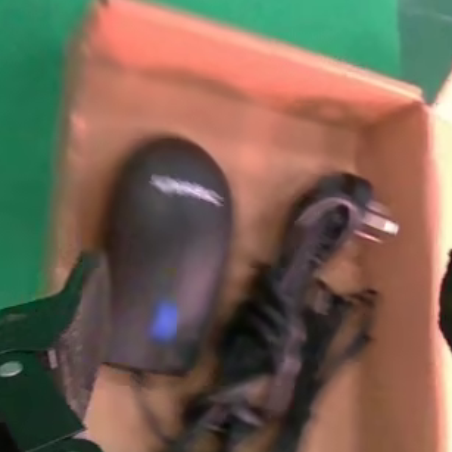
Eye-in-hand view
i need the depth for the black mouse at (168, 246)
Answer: About 251 mm from the camera.
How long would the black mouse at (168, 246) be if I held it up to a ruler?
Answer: Looks like 95 mm.
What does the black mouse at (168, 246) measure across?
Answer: Around 50 mm, I'd say.
